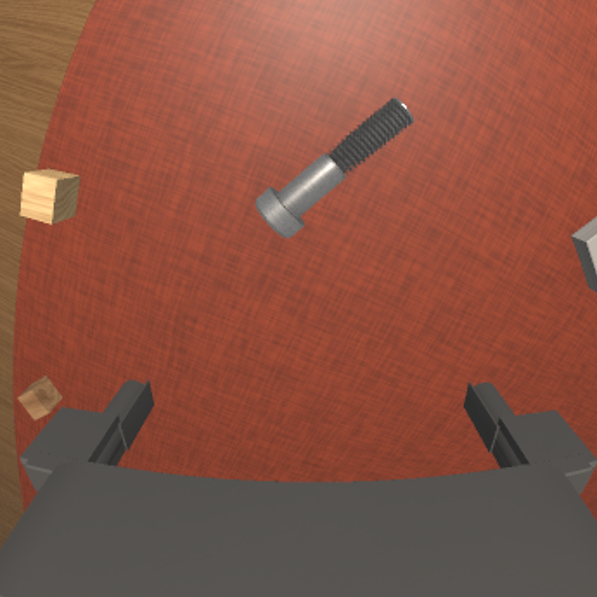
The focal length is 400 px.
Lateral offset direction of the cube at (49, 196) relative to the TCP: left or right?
Left for the cube at (49, 196).

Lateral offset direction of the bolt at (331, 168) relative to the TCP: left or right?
Right for the bolt at (331, 168).

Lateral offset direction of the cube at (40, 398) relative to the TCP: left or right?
Left for the cube at (40, 398).

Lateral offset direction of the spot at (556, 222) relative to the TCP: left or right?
Right for the spot at (556, 222).

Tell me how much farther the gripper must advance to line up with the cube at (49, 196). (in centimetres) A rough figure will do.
7 cm more.

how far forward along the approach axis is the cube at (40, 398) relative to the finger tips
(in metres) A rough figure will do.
Around 0.08 m to go.

